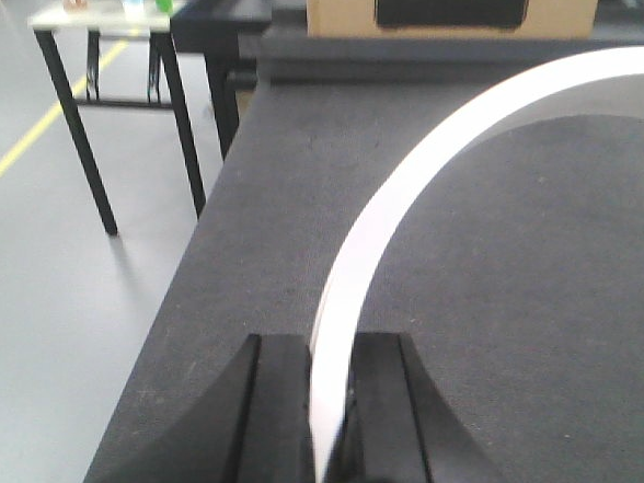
whether the surface at (272, 440) is farther from the viewer than the surface at (146, 10)
Write 1 for yes and 0 for no. -> 0
whether the surface at (520, 245) is farther from the viewer than the surface at (218, 16)
Write 1 for yes and 0 for no. -> 0
whether the surface at (164, 149) is farther from the viewer than the surface at (274, 138)
Write 1 for yes and 0 for no. -> 1
What's the range from the camera to the surface at (399, 64)? Tell me briefly. -> It's 926 millimetres away.
Say how far the surface at (146, 10) is from the surface at (520, 245). Tell me briefly. -> The distance is about 1262 millimetres.
Estimate the distance that separates the surface at (399, 64) and the surface at (272, 440). Tell me briefly. -> It's about 920 millimetres.
How far are the surface at (218, 16) and the surface at (164, 149) from each other? Tell me briefly. -> Straight line: 1102 millimetres.
